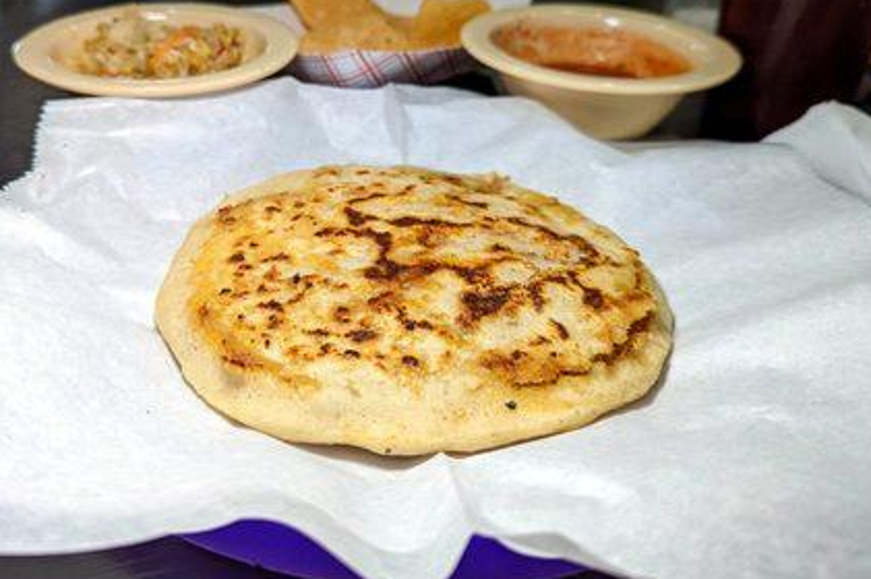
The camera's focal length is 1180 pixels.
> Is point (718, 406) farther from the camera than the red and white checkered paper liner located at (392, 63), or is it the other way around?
The red and white checkered paper liner located at (392, 63).
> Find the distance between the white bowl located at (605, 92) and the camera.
Looks like 47.1 centimeters.
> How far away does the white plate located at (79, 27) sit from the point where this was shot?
The camera is 53.6 centimeters from the white plate located at (79, 27).
